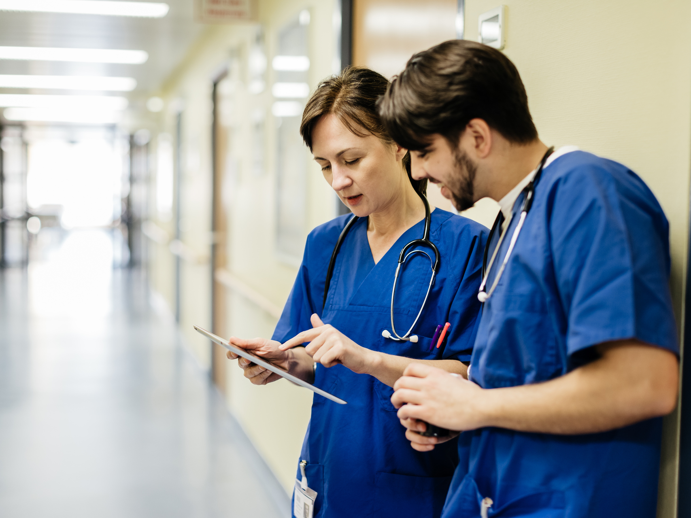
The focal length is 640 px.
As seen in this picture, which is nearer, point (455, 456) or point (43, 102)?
point (455, 456)

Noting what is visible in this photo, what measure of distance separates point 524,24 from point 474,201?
1.93ft

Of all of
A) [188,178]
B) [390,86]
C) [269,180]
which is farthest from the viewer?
[188,178]

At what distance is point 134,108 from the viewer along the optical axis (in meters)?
10.4

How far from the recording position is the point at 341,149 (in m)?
1.29

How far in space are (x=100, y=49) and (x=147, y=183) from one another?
20.8ft

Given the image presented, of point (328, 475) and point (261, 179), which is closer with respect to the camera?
point (328, 475)

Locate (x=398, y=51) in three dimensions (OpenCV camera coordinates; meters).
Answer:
(0.17, -0.69, 2.11)

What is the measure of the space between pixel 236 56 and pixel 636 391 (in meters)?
4.10

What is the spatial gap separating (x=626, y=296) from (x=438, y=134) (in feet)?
1.15

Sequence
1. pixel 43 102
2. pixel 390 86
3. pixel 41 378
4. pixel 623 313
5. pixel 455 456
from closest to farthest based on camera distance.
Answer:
pixel 623 313 → pixel 390 86 → pixel 455 456 → pixel 41 378 → pixel 43 102

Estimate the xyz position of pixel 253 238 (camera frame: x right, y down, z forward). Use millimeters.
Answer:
(-582, -129, 4022)

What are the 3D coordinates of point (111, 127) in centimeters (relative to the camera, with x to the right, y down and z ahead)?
(-499, -280, 1358)

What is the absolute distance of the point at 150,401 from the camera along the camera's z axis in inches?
189

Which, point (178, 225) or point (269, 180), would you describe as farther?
point (178, 225)

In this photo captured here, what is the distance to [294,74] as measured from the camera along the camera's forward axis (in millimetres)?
3042

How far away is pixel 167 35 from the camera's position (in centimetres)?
537

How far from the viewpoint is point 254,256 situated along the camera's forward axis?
3.96 meters

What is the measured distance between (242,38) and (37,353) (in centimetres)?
376

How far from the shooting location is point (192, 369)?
579cm

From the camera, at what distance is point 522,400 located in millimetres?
855

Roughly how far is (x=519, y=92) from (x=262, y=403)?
308 cm

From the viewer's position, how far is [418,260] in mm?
1283
